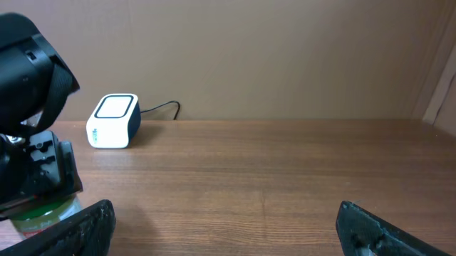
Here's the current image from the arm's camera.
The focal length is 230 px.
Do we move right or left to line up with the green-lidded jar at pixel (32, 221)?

Left.

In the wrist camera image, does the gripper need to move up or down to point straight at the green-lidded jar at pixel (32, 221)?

Down.

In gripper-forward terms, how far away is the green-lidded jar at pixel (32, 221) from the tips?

113 mm.

